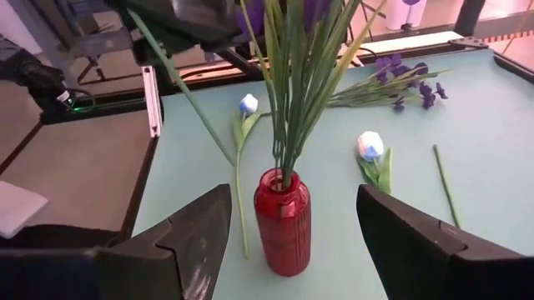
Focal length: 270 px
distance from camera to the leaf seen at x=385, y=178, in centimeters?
36.9cm.
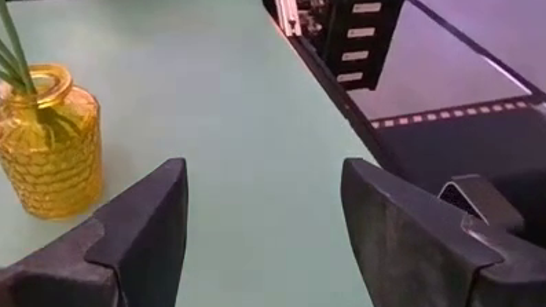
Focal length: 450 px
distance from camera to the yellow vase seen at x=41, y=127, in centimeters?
27.6cm.
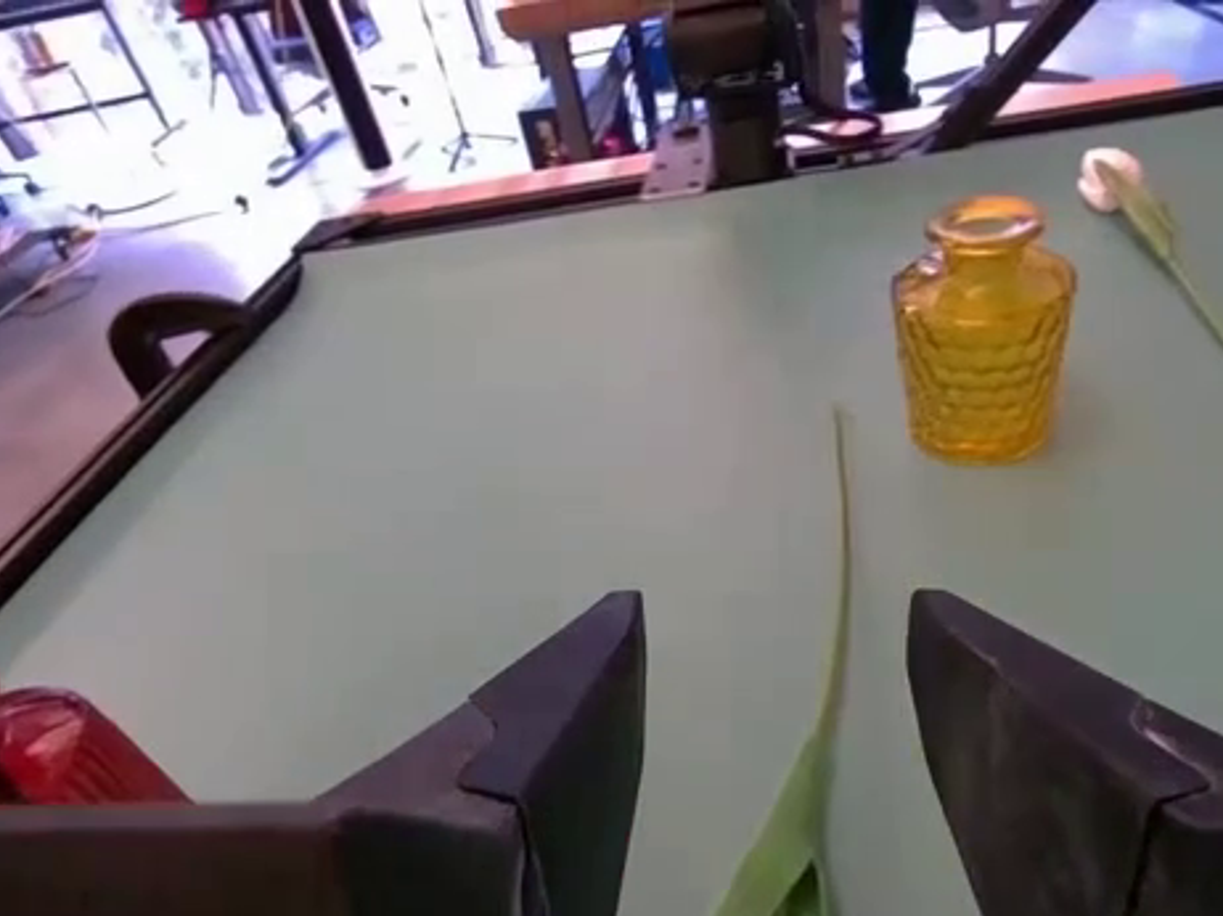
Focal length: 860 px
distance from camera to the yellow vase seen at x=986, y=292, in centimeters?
33.1cm.
